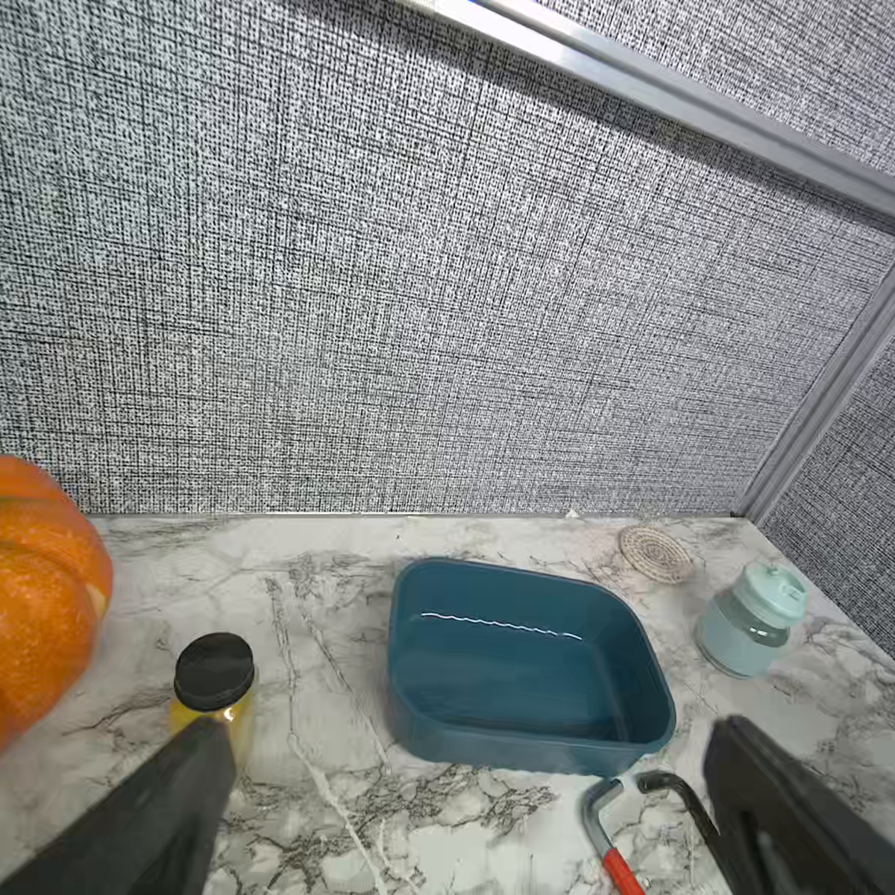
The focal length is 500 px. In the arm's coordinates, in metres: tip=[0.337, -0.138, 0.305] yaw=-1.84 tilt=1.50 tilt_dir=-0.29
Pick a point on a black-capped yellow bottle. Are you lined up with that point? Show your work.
Black-capped yellow bottle: pixel (214, 680)
Spot straight below the gripper: below the image
Offset right in the image ≈ -0.093 m
Offset up in the image ≈ 0.130 m
Image right, in the arm's axes = (cos(yaw), sin(yaw)) = (cos(-1.84), sin(-1.84)) = (-0.266, -0.964)
Image up, in the arm's axes = (-sin(yaw), cos(yaw)) = (0.964, -0.266)
Move = offset right × image right + offset up × image up = -0.093 × (-0.266, -0.964) + 0.130 × (0.964, -0.266) = (0.150, 0.055) m
Goal = tip + move = (0.337, -0.138) + (0.150, 0.055) = (0.487, -0.083) m
Distance to move = √(0.150² + 0.055²) = 0.160 m
Lined up (within 0.02 m)? 0.160 ≥ 0.02, so no
